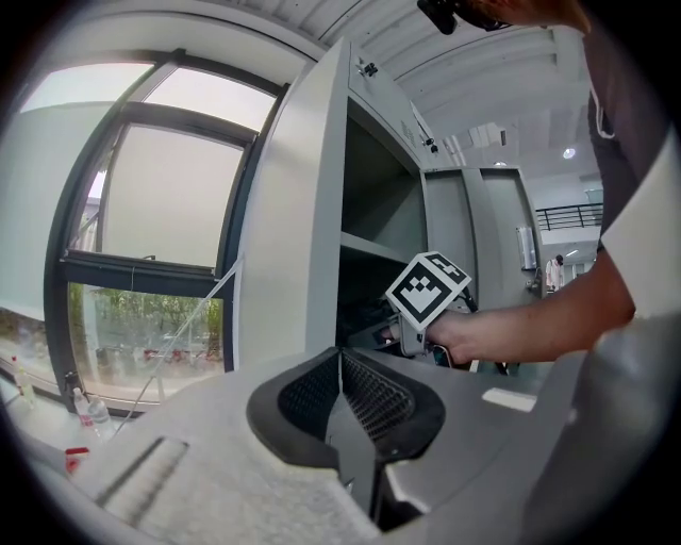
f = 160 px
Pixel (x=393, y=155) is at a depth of 0.301m.
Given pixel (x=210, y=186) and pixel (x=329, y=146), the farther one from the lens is pixel (x=210, y=186).
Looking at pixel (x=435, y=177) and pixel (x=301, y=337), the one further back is pixel (x=435, y=177).
